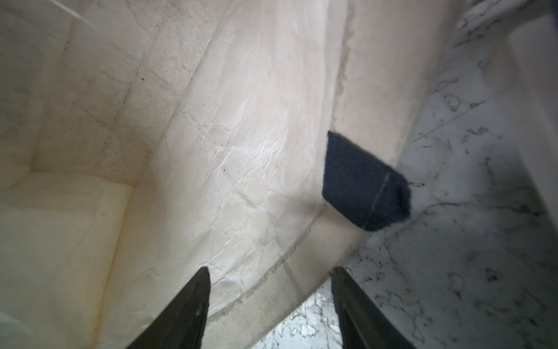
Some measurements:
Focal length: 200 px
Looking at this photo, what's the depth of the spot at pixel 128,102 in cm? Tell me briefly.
About 21.5 cm.

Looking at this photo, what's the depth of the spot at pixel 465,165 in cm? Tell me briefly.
About 10.5 cm.

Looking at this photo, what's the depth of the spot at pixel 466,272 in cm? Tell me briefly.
About 9.7 cm.

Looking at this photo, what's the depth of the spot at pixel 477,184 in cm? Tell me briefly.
About 10.1 cm.

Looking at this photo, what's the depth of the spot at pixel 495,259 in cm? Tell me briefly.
About 9.3 cm.

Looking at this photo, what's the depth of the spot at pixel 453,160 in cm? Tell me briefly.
About 10.8 cm.

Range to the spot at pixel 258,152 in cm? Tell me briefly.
Its depth is about 16.5 cm.

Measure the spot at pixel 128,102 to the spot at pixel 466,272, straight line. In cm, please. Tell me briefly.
My estimate is 30.5 cm.

